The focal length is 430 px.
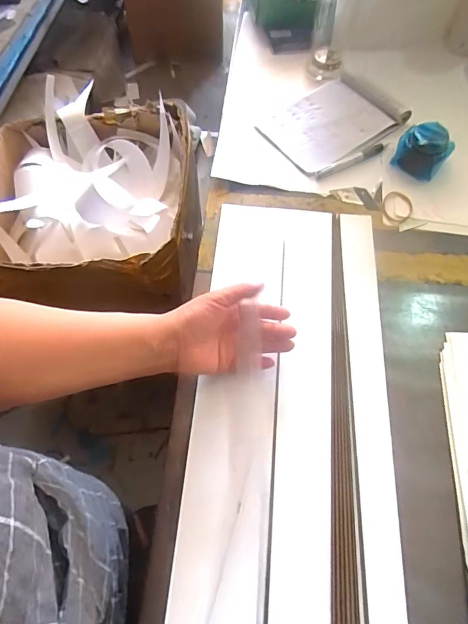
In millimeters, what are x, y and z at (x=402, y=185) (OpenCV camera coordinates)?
(243, -182, 622)

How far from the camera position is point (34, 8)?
160.5cm

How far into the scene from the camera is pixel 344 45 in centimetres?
73.6

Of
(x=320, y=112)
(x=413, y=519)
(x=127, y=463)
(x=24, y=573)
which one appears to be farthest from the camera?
(x=127, y=463)

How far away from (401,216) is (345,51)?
0.35 metres

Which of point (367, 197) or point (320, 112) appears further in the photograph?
point (320, 112)

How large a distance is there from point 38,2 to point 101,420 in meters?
1.53

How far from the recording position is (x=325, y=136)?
669 mm

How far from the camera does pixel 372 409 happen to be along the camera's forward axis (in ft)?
1.50

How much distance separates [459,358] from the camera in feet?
1.60

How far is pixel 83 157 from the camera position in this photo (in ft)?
3.66

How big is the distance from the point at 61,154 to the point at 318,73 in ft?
2.23

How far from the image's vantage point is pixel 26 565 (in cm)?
20.2

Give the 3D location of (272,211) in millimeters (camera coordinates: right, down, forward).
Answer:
(54, -139, 598)

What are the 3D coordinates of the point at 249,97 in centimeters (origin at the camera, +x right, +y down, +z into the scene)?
(2.6, -36.0, 72.2)

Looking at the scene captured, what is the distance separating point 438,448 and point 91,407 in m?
0.96

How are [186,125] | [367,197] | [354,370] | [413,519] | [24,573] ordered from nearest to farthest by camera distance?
[24,573], [413,519], [354,370], [367,197], [186,125]

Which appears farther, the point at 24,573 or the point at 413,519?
the point at 413,519

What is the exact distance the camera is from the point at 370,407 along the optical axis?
0.46 meters

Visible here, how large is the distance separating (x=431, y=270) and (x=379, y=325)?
0.372 feet

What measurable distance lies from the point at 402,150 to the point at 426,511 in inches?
18.84

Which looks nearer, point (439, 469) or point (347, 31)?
point (439, 469)

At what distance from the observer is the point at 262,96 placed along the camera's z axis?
0.72 m
